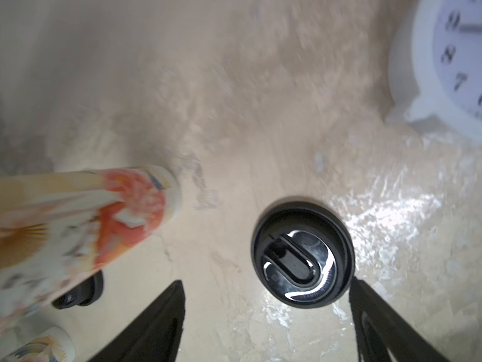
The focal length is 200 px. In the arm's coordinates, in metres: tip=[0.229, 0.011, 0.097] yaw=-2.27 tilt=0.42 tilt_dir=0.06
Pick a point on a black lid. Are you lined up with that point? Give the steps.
Black lid: at (303, 252)
Where the gripper would land: (295, 233)
Offset right in the picture ≈ 0.006 m
Offset up in the picture ≈ -0.013 m
Picture right, in the arm's axes = (cos(yaw), sin(yaw)) = (cos(-2.27), sin(-2.27)) = (-0.644, -0.765)
Picture up, in the arm's axes = (-sin(yaw), cos(yaw)) = (0.765, -0.644)
Move = offset right × picture right + offset up × picture up = 0.006 × (-0.644, -0.765) + (-0.013) × (0.765, -0.644) = (-0.014, 0.004) m
New position = tip + move = (0.229, 0.011) + (-0.014, 0.004) = (0.215, 0.015) m
Distance to move = √((-0.014)² + 0.004²) = 0.015 m
Lined up (within 0.02 m)? 0.015 < 0.02, so yes
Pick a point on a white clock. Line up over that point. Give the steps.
White clock: at (475, 58)
Where the gripper would land: (295, 233)
Offset right in the picture ≈ 0.094 m
Offset up in the picture ≈ 0.107 m
Picture right, in the arm's axes = (cos(yaw), sin(yaw)) = (cos(-2.27), sin(-2.27)) = (-0.644, -0.765)
Picture up, in the arm's axes = (-sin(yaw), cos(yaw)) = (0.765, -0.644)
Move = offset right × picture right + offset up × picture up = 0.094 × (-0.644, -0.765) + 0.107 × (0.765, -0.644) = (0.021, -0.141) m
New position = tip + move = (0.229, 0.011) + (0.021, -0.141) = (0.250, -0.130) m
Distance to move = √(0.021² + (-0.141)²) = 0.143 m
Already lined up (within 0.02 m)? 0.143 ≥ 0.02, so no
